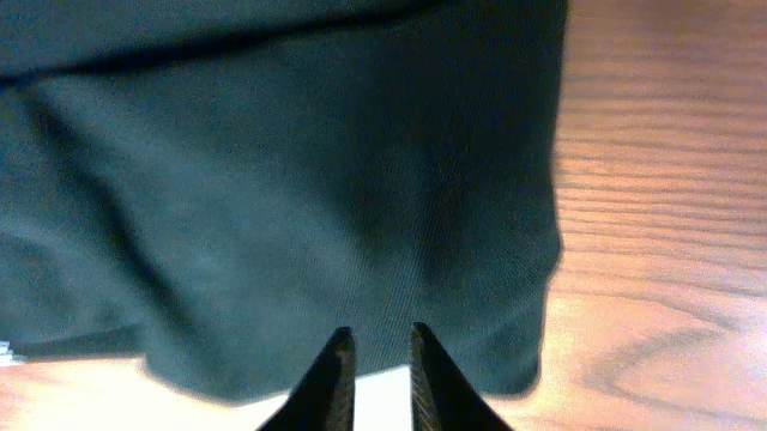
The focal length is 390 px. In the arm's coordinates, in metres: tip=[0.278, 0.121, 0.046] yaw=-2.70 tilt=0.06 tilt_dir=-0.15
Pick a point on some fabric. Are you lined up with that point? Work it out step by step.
Fabric: pixel (276, 156)
Where the gripper would land: (387, 249)
Error right in the image ≈ -0.039 m
Error up in the image ≈ 0.034 m
Image right, in the arm's axes = (cos(yaw), sin(yaw)) = (cos(-2.70), sin(-2.70)) = (-0.904, -0.427)
Image up, in the arm's axes = (-sin(yaw), cos(yaw)) = (0.427, -0.904)
Move = error right · image right + error up · image up = -0.039 · (-0.904, -0.427) + 0.034 · (0.427, -0.904) = (0.050, -0.014) m
Target = tip + move = (0.278, 0.121) + (0.050, -0.014) = (0.328, 0.107) m
Length of the move = √(0.050² + (-0.014)²) = 0.052 m
Lined up (within 0.02 m)? 0.052 ≥ 0.02, so no
